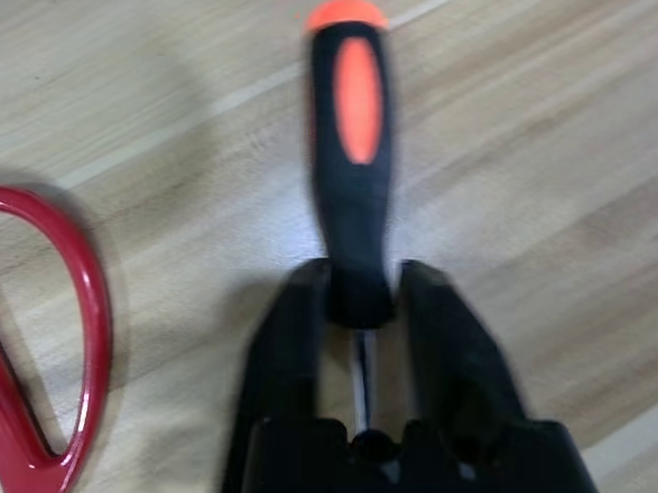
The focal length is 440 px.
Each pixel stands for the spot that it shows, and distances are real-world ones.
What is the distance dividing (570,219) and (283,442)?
0.332 ft

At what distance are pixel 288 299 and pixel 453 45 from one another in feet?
0.288

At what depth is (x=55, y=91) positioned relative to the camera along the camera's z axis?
0.121 meters

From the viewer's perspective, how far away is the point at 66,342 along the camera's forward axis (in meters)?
0.114

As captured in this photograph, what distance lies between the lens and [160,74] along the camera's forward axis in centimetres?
12.3

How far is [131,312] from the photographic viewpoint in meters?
0.116

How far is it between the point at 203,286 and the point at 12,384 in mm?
55

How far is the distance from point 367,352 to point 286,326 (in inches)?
1.29

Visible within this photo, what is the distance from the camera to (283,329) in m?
0.088

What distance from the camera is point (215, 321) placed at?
0.379 ft

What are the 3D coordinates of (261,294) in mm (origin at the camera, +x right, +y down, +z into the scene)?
(-18, 13, 117)

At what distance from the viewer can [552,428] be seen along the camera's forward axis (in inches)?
2.51

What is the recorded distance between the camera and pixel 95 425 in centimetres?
11.1

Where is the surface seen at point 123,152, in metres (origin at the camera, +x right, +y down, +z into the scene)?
(-0.056, -0.025, 0.120)

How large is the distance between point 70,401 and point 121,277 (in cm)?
3.4

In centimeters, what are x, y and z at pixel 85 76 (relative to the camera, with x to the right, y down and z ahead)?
(-6.7, -4.7, 12.2)

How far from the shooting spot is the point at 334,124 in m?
0.113

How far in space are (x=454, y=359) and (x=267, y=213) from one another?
0.204 ft
